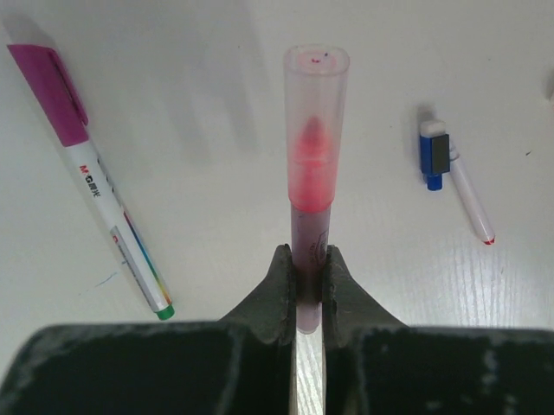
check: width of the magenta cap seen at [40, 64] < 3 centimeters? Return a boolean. true
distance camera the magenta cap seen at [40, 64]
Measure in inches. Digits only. 5.8
